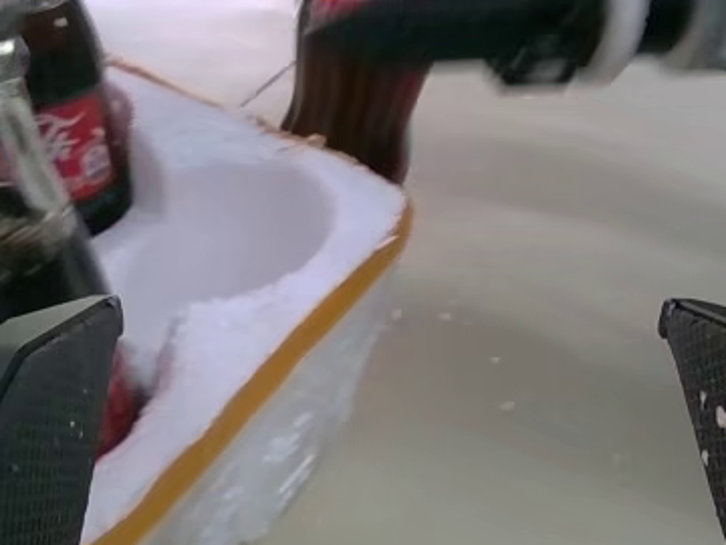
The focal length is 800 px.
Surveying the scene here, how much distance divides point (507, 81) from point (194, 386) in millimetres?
176

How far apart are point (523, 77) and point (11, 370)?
0.815ft

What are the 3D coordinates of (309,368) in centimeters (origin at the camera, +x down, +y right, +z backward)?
(2.5, -1.4, -21.0)

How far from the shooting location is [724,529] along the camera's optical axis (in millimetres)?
90

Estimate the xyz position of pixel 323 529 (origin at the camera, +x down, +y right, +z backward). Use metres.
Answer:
(0.084, -0.013, -0.260)

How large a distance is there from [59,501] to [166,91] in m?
0.213

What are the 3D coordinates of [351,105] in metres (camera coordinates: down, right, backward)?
(-0.065, -0.005, -0.311)

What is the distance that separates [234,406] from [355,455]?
0.118m

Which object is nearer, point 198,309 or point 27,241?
point 27,241

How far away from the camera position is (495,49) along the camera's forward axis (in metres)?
0.278

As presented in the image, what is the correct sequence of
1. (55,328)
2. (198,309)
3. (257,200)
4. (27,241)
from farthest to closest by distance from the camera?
(257,200), (198,309), (27,241), (55,328)

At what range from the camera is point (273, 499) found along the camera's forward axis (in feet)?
0.783

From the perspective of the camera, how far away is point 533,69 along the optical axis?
28.6cm

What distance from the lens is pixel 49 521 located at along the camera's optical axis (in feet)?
0.251

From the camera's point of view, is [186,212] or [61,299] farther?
[186,212]

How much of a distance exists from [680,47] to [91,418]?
27.1 cm

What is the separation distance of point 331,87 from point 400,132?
0.038 metres

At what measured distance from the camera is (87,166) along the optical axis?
0.245 meters

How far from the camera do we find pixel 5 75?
0.136 meters

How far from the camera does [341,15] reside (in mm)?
279

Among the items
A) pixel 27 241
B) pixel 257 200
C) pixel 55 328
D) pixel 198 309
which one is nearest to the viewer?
pixel 55 328

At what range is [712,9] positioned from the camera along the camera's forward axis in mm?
284
